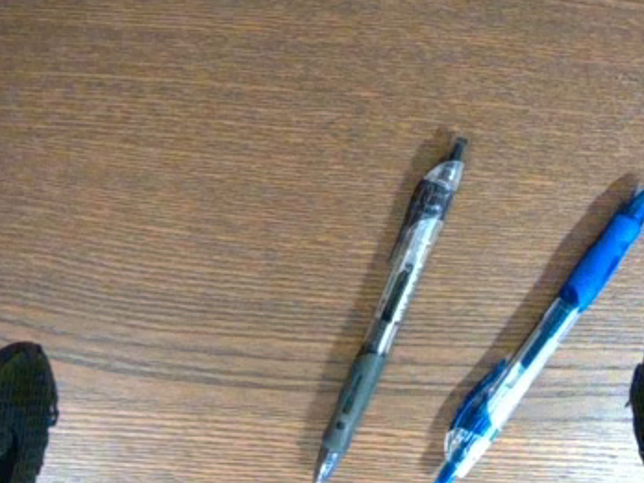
Operator: From the camera's view, which way would the blue pen at (489, 406) have to be slid to move it toward the gripper, left or right?
Robot: Left.
Operator: Suppose a half-photo thumbnail must exclude the grey pen at (435, 189). Which half, right or left, should it show?
Robot: Left.
